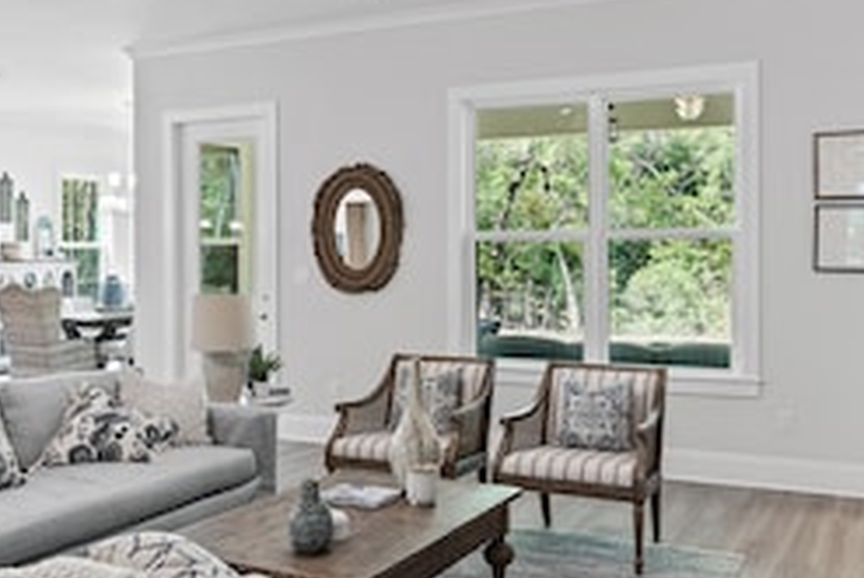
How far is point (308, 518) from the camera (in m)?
3.28
